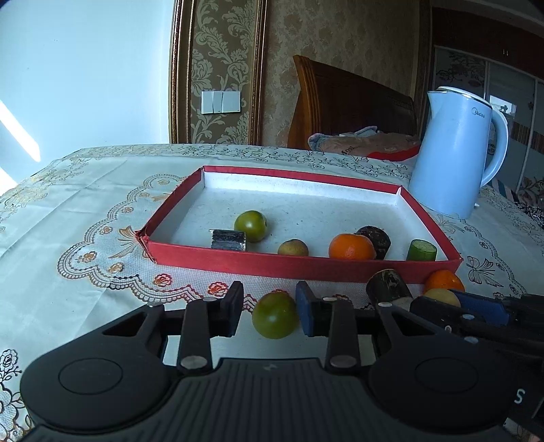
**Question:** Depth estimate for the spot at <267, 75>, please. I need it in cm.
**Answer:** It's about 102.9 centimeters away.

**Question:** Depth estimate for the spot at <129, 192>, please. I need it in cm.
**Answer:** It's about 35.7 centimeters away.

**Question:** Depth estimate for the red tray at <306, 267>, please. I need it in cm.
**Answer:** It's about 21.1 centimeters away.

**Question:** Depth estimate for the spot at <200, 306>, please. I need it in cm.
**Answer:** It's about 9.4 centimeters away.

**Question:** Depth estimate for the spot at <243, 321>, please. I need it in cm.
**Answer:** It's about 18.3 centimeters away.

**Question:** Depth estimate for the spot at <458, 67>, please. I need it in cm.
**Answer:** It's about 219.9 centimeters away.

